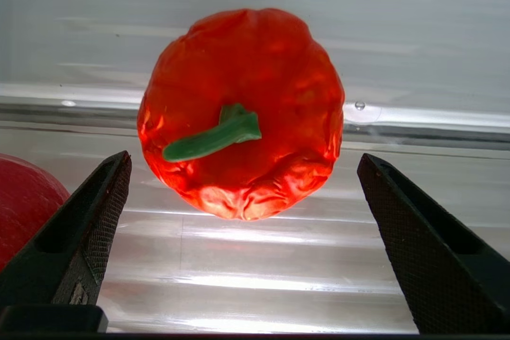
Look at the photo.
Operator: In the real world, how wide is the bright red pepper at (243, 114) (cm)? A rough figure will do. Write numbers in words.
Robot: Seven centimetres
